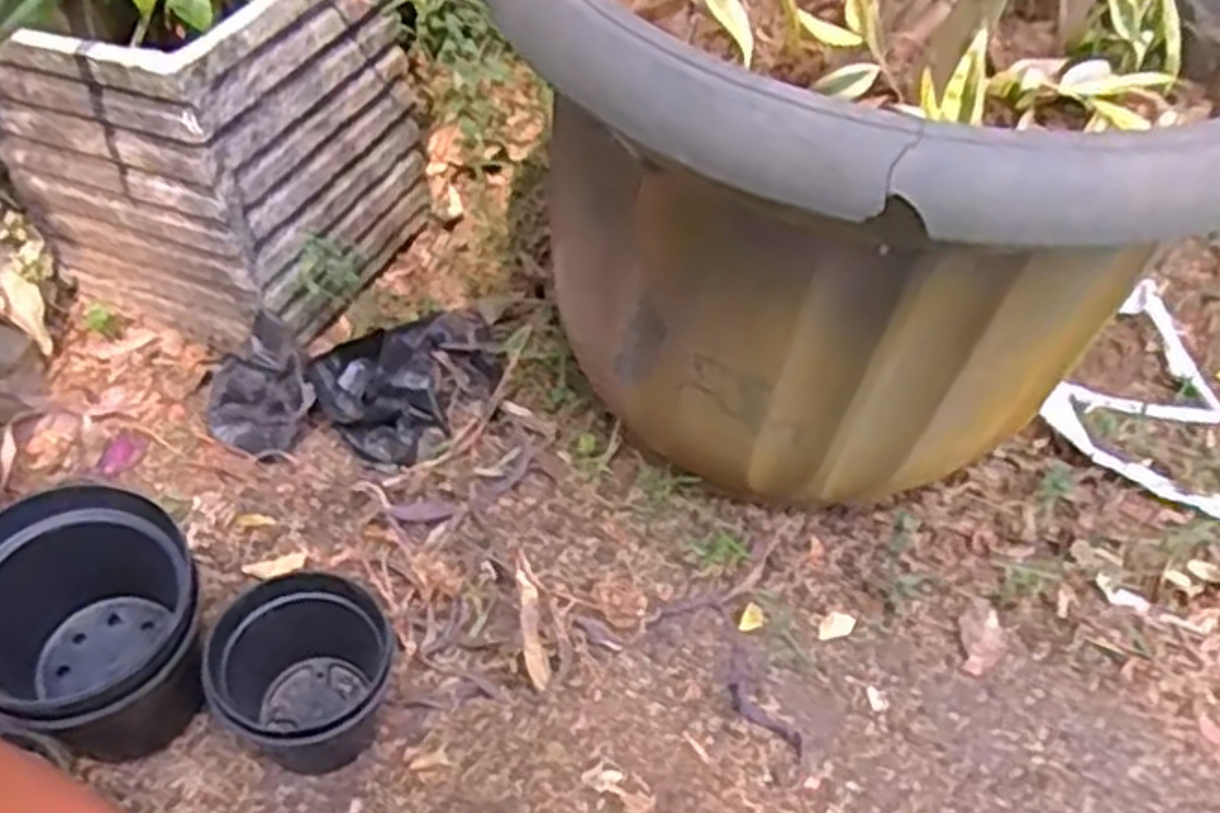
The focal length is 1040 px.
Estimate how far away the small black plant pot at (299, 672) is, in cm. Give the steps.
Endpoints: (306, 570), (306, 775)
True size ≈ 15.5 cm
Size in the image = 775 − 570 = 205 px
Distance = focal length × true size ÷ size in the image = 1040 × 15.5 ÷ 205 = 78.6 cm
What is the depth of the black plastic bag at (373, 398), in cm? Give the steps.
Endpoints: (207, 392), (500, 385)
True size ≈ 28.4 cm
Size in the image = √((500 − 207)² + (392 − 385)²) = 293 px
Distance = focal length × true size ÷ size in the image = 1040 × 28.4 ÷ 293 = 100.8 cm
